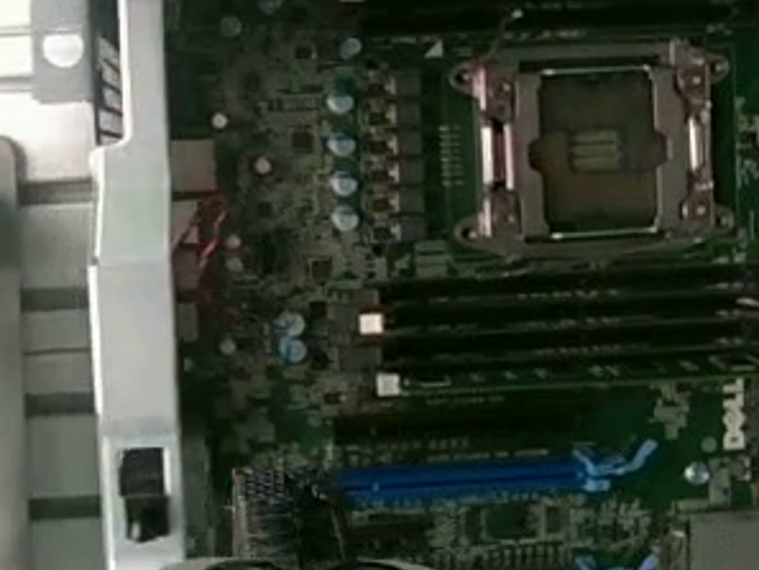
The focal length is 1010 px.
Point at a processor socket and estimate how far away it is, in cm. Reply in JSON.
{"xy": [594, 131], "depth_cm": 36.1}
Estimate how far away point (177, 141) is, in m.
0.330
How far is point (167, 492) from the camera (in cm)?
21.3
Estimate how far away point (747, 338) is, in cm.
36.1
